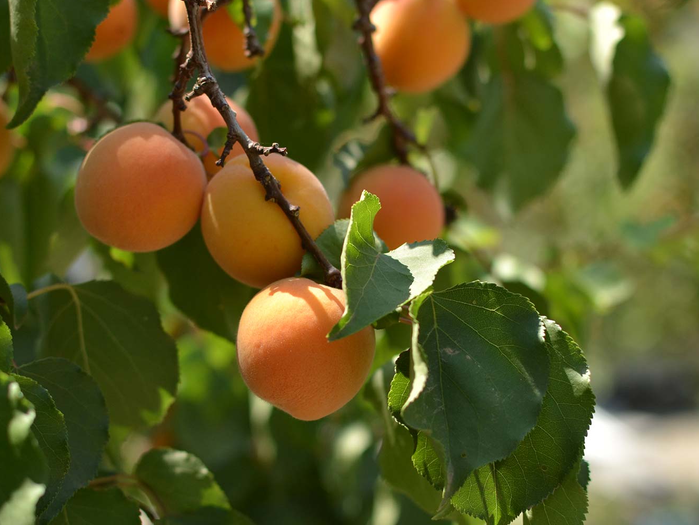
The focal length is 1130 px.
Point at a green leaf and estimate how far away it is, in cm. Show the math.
Pixel: (475, 374)
Opposite edges: (448, 496), (481, 283)
Size in pixels = √((481 − 448)² + (496 − 283)²) = 216 px
True size ≈ 6.6 cm
Depth = focal length × true size / size in pixels = 1130 × 6.6 / 216 = 34.5 cm
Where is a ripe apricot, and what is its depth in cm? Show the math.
Pixel: (300, 349)
Opposite edges: (259, 291), (341, 406)
Size in pixels = √((341 − 259)² + (406 − 291)²) = 141 px
True size ≈ 4.5 cm
Depth = focal length × true size / size in pixels = 1130 × 4.5 / 141 = 36.1 cm
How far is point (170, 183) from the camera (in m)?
0.401
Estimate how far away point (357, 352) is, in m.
0.362
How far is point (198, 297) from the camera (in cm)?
45.8
